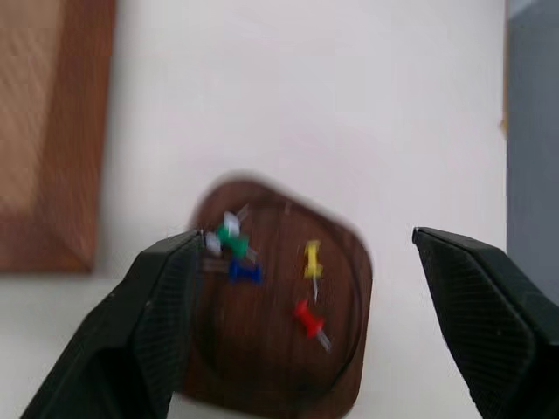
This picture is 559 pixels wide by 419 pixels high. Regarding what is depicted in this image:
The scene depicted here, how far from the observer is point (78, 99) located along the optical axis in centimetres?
12.1

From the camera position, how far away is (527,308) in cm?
6.0

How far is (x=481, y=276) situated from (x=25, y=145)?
134 mm

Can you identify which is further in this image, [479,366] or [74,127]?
[74,127]

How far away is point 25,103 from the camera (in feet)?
0.373

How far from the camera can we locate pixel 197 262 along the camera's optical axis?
0.314 feet

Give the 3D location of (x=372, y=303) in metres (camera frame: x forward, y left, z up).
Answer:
(0.179, -0.052, -0.050)

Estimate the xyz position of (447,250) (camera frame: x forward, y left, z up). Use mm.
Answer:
(82, -42, -10)

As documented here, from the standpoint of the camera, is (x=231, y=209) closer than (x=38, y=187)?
No

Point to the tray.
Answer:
(263, 367)

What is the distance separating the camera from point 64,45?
4.94 inches

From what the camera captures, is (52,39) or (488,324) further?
(52,39)

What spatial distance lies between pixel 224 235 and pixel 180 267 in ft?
0.209

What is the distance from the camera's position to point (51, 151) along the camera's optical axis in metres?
0.112

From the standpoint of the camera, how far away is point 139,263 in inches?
2.85

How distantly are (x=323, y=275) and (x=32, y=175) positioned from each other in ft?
0.407

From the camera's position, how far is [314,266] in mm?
164
